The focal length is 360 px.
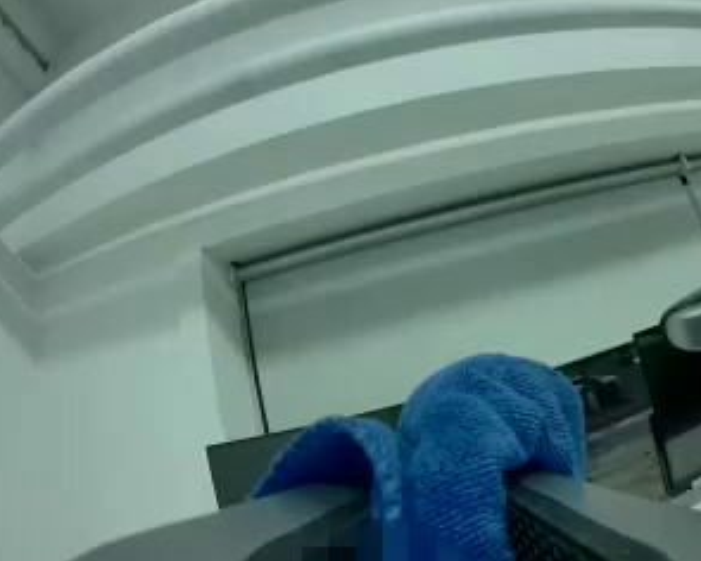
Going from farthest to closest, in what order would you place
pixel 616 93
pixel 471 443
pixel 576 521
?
1. pixel 616 93
2. pixel 471 443
3. pixel 576 521

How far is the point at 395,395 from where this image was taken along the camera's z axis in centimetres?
110.3

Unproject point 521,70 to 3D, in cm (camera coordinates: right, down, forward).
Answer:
(49.6, -66.3, 92.6)

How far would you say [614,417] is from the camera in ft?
3.047

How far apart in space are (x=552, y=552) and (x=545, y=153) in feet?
3.766

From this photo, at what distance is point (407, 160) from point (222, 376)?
85.8cm

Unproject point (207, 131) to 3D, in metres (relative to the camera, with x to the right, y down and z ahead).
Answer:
(-0.468, -0.467, 1.116)

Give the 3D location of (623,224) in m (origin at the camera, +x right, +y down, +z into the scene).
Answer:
(0.972, -0.211, 1.043)

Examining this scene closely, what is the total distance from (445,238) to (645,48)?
1.018 m

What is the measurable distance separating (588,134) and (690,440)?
37.42 inches

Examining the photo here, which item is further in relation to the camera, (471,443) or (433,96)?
(433,96)

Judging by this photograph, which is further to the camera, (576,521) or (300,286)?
(300,286)

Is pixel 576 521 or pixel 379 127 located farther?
pixel 379 127

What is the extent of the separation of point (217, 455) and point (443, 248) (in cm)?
90.0

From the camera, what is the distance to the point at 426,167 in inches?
40.97

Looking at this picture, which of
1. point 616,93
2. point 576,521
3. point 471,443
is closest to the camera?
point 576,521

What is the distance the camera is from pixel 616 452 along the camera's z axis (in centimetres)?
90.2

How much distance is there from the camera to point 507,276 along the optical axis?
1.108m

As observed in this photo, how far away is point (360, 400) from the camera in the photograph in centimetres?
112.7

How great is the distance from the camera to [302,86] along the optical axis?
1.074 meters

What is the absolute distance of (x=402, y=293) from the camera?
1.181 m

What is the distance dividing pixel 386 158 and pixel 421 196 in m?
0.164

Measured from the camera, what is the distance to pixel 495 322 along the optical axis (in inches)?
42.57
